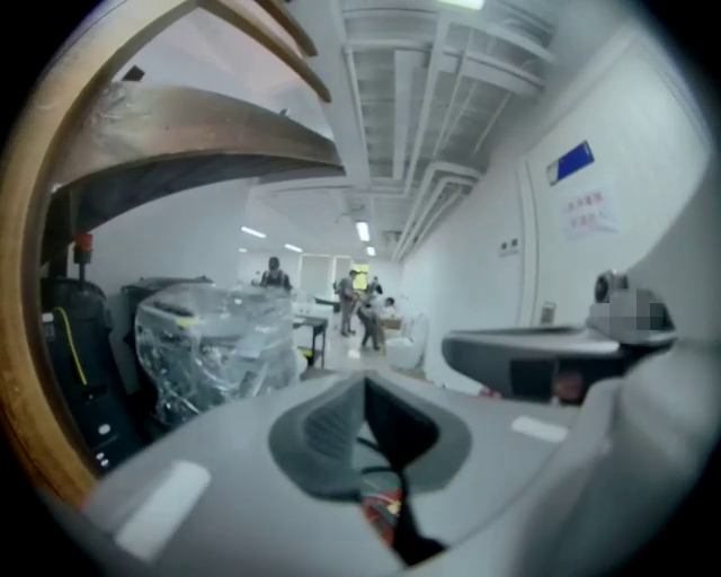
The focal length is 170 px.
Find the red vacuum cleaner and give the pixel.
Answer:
(379, 509)

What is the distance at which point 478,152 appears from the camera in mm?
1067

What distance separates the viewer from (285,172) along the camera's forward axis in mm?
1766

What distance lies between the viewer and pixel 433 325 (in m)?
2.44

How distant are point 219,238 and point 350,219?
227.1 cm

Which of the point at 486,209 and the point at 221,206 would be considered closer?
the point at 486,209

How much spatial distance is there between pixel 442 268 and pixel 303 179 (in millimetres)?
2192

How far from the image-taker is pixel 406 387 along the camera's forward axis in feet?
0.27

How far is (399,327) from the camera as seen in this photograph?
381.9 cm

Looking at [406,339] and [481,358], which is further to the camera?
[406,339]

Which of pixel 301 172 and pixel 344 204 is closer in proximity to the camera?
pixel 301 172

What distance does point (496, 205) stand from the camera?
1.02m

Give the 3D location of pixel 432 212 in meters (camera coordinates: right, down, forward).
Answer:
(1.060, -1.149, 2.288)

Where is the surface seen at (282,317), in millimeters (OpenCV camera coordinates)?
(-371, 131, 757)

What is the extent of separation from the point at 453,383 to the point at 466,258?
1.29 meters

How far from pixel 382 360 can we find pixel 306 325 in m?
1.58

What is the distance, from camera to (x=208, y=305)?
17.43 inches

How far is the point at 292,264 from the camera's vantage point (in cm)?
429.8
